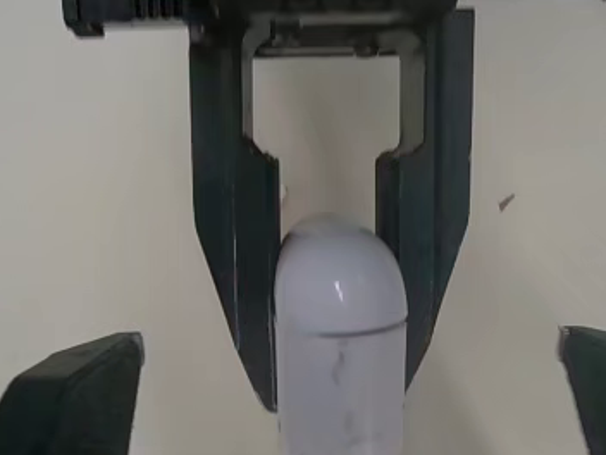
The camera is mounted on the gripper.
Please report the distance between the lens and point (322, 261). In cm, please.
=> 10.7 centimeters
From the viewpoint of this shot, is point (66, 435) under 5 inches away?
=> yes
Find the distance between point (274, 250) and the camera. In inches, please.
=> 4.9 inches
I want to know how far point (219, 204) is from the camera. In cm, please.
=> 12.8 centimeters
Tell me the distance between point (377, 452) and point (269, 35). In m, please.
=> 0.075 meters
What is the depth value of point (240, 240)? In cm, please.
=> 12.6 centimeters
